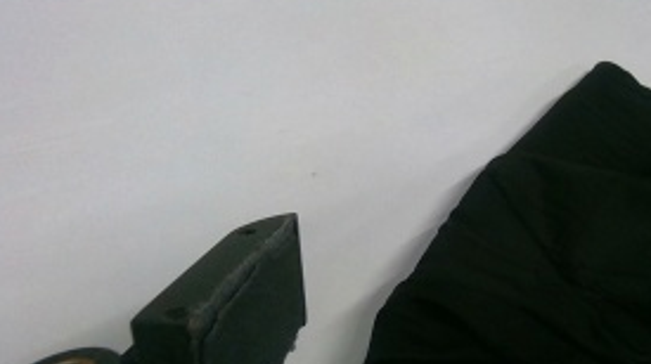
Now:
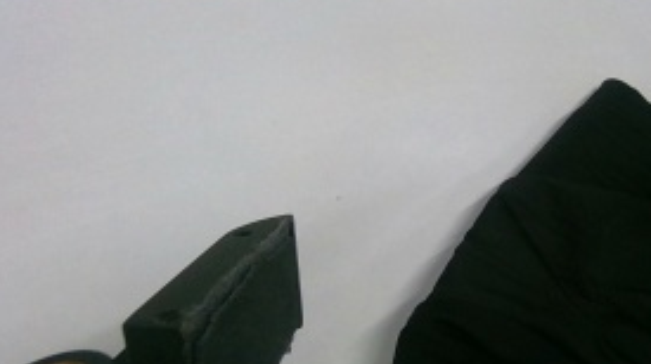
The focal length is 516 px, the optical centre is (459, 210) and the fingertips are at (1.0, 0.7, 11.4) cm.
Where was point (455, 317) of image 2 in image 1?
[439, 298]
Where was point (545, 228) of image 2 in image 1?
[535, 207]
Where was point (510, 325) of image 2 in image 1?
[497, 306]
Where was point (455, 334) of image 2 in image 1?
[438, 315]
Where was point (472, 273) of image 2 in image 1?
[458, 251]
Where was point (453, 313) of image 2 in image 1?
[436, 293]
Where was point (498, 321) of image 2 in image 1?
[484, 303]
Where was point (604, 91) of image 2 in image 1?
[597, 73]
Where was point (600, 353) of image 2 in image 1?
[592, 337]
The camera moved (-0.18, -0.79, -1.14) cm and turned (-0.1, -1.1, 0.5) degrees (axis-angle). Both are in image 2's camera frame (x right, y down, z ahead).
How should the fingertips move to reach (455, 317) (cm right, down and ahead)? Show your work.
Match in image 1: (439, 298)
Lens distortion: small
Without the rotation = (439, 298) rotated by (0.1, 1.1, -0.5) degrees = (450, 297)
Parallax in y = 297 - 317 = -20 px
Pixels from centre = 297 - 210 = 87 px
Depth = (focal length * move down - pixels from centre * move ahead) / parallax = (516 * (-0.79) - 87 * (-1.14)) / (-20) = (-407.64 - (-99.18)) / (-20) = -308.46 / (-20) = 15.4 cm
Right of the camera = (x - centre x) * depth / focal length = (455 - 459) * 15.4 / 516 = -0.1 cm
Down from the camera = (y - centre y) * depth / focal length = (317 - 210) * 15.4 / 516 = 3.2 cm
Offset = (right, down, depth) - fingertips = (-0.1, 3.2, 15.4) - (1.0, 0.7, 11.4) = (-1.1, 2.5, 4.0) cm
Between the fingers? no
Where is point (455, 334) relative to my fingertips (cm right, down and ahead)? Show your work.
Match in image 1: (438, 315)
Lens distortion: small
Without the rotation = (438, 315) rotated by (0.1, 1.1, -0.5) degrees = (449, 314)
Parallax in y = 314 - 334 = -20 px
Pixels from centre = 314 - 210 = 104 px
Depth = (focal length * move down - pixels from centre * move ahead) / parallax = (516 * (-0.79) - 104 * (-1.14)) / (-20) = (-407.64 - (-118.56)) / (-20) = -289.08 / (-20) = 14.5 cm
Right of the camera = (x - centre x) * depth / focal length = (455 - 459) * 14.5 / 516 = -0.1 cm
Down from the camera = (y - centre y) * depth / focal length = (334 - 210) * 14.5 / 516 = 3.5 cm
Offset = (right, down, depth) - fingertips = (-0.1, 3.5, 14.5) - (1.0, 0.7, 11.4) = (-1.1, 2.8, 3.1) cm
Between the fingers? no
